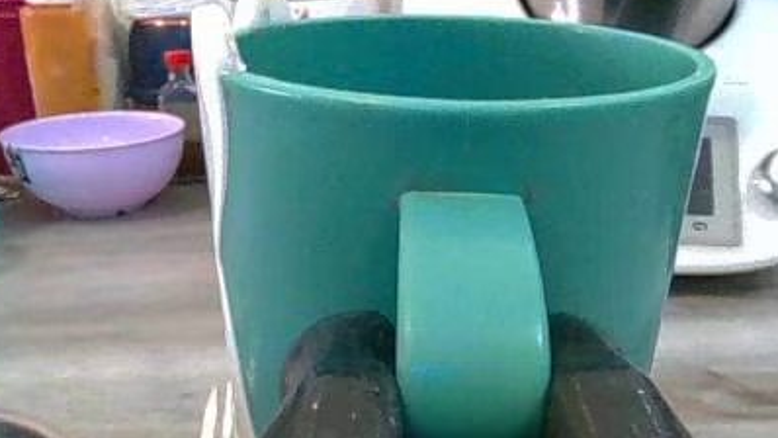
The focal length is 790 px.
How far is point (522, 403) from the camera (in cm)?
7.4
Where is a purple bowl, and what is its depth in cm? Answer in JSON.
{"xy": [90, 163], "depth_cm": 56.6}
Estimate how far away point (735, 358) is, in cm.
40.4
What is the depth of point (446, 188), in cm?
9.6
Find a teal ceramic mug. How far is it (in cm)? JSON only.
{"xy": [464, 178], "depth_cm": 9.6}
